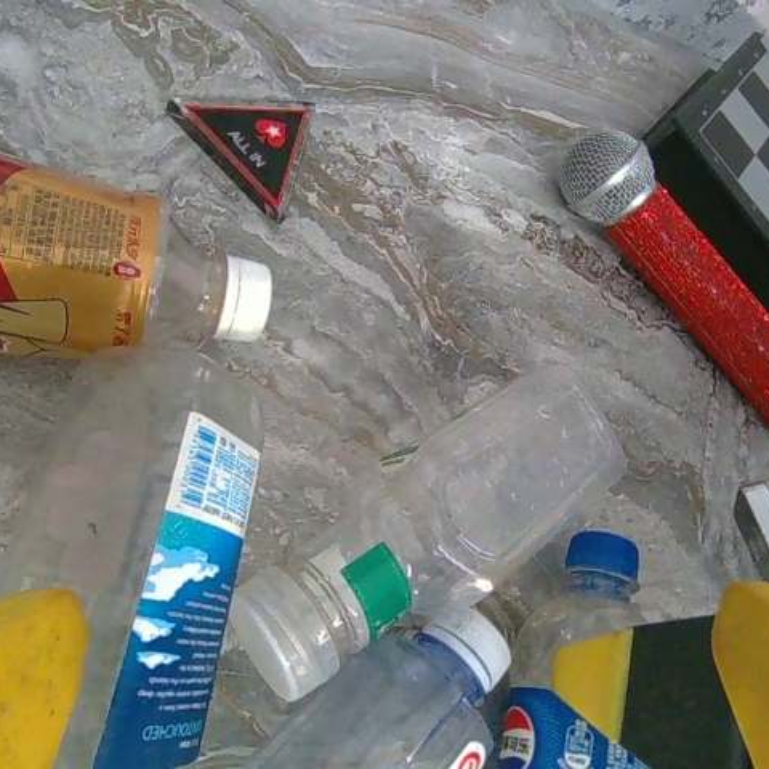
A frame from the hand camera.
**Question:** After mirroring the image left-to-right, which would appear higher, the small red-and-black triangle at pixel (247, 136) or the red-labelled bottle at pixel (12, 255)?
**Answer:** the small red-and-black triangle

**Question:** Suppose a caption reads 'the red-labelled bottle at pixel (12, 255) appears on the right side of the small red-and-black triangle at pixel (247, 136)'. Is the caption in error?
**Answer:** yes

**Question:** Relative to the red microphone at pixel (716, 305), is a rightward gripper move in the camera view a move away from or toward it?
**Answer:** toward

**Question:** If the red-labelled bottle at pixel (12, 255) is pushed straight away from the small red-and-black triangle at pixel (247, 136), which way does the red-labelled bottle at pixel (12, 255) slide in the image, right or left?
**Answer:** left

**Question:** A gripper starting at the camera moves straight at a fixed speed. Which of the red-labelled bottle at pixel (12, 255) or the small red-and-black triangle at pixel (247, 136) takes less time to reach?
**Answer:** the red-labelled bottle

**Question:** Which is safer from a crop that removes the top part of the photo, the red-labelled bottle at pixel (12, 255) or the small red-and-black triangle at pixel (247, 136)?
**Answer:** the red-labelled bottle

